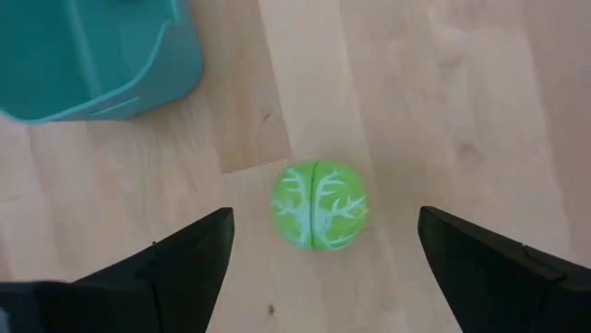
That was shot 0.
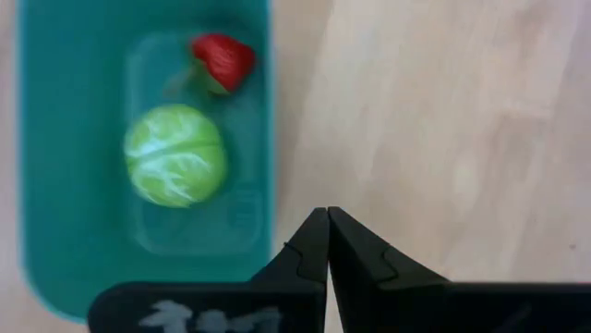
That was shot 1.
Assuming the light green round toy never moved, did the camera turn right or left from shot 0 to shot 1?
Right.
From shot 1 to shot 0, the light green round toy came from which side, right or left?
Left.
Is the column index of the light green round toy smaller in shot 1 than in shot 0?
Yes.
